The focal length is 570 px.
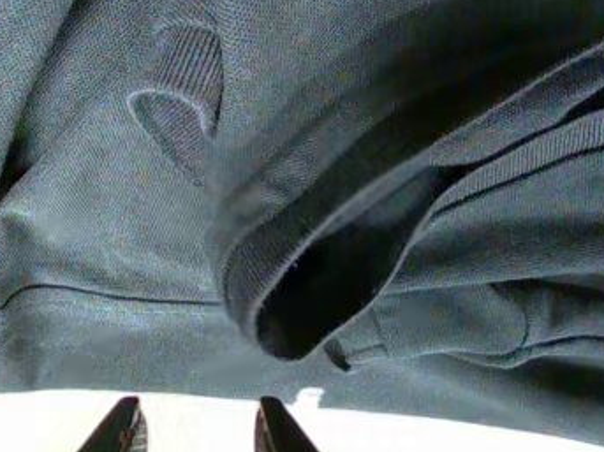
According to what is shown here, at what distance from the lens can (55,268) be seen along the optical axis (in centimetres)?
17.6

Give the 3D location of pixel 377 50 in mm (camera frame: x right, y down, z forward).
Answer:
(18, -43, 143)

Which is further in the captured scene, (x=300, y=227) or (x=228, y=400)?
(x=228, y=400)

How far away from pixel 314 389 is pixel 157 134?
139 millimetres

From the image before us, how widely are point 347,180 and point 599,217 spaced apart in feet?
0.311

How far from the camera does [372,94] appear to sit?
146 millimetres

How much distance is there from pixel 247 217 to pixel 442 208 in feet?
0.193

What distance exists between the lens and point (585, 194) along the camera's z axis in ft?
0.613

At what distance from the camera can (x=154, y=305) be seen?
198 millimetres

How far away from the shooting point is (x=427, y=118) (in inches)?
5.79

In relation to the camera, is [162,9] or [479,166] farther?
[479,166]

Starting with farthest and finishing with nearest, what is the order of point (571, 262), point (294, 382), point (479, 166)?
point (294, 382) → point (571, 262) → point (479, 166)

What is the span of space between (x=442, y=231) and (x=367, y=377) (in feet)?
0.267

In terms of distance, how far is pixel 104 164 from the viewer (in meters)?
0.158

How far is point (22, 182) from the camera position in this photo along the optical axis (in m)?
0.153

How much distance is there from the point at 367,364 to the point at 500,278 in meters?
0.063

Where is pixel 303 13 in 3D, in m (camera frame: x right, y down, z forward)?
(0.000, -0.048, 0.131)

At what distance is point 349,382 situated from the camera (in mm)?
242

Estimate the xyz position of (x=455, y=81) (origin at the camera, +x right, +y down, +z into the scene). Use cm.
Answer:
(3.8, -3.6, 15.2)

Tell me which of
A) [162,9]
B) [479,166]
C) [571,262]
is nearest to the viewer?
[162,9]

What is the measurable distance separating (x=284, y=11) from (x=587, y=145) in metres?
0.093

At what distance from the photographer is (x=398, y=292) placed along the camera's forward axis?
0.211 m

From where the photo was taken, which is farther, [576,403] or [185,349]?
[576,403]
